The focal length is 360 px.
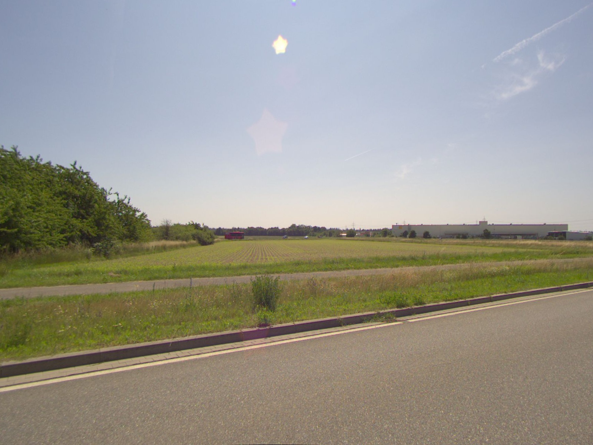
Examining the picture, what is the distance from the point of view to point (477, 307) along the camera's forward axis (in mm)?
8433

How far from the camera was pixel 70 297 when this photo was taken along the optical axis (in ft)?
29.6

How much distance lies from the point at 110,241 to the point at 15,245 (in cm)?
1028

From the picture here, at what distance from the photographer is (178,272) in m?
14.2

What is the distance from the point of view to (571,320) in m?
7.03

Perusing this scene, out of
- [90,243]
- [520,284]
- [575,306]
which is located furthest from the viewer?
[90,243]

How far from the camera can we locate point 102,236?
101ft

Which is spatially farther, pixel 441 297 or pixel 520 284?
pixel 520 284

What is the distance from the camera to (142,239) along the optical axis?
4330cm

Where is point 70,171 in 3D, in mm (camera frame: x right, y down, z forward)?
(-20026, -4342, 31230)

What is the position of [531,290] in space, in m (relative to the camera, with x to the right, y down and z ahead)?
(6.73, 1.89, 10.90)

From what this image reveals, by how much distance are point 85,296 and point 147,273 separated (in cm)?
426

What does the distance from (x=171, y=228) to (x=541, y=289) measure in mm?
61851

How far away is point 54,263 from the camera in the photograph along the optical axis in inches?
816

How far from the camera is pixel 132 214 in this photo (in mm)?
39791

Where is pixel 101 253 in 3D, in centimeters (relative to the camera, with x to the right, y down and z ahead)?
(-1538, 238, 2793)

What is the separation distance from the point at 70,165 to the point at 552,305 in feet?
112

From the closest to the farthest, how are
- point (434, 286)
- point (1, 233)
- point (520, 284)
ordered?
point (434, 286) → point (520, 284) → point (1, 233)

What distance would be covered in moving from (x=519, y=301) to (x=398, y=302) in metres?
3.44

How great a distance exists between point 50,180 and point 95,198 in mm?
3363

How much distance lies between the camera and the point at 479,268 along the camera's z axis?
44.0 feet

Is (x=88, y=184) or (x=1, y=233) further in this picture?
(x=88, y=184)
